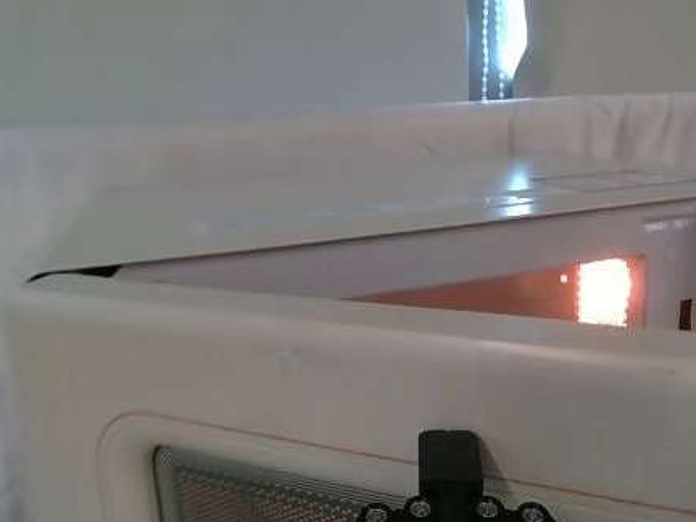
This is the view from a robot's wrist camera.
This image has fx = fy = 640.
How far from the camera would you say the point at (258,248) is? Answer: About 26.6 centimetres from the camera.
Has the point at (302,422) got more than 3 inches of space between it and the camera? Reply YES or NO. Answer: YES
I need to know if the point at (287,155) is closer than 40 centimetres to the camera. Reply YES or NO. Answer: NO
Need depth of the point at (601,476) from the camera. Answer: Around 16.5 centimetres.
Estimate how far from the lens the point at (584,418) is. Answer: It's 16.5 centimetres away.
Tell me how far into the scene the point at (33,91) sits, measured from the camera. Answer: Maybe 71.0 centimetres.
